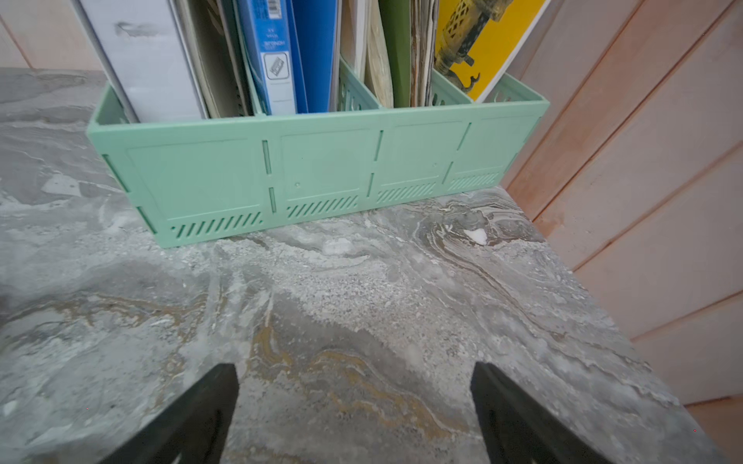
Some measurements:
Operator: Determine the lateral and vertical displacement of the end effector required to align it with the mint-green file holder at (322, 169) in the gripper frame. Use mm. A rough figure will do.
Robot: 27 mm to the left and 39 mm up to line up with the mint-green file holder at (322, 169).
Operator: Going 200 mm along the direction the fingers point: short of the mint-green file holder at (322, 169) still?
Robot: No.
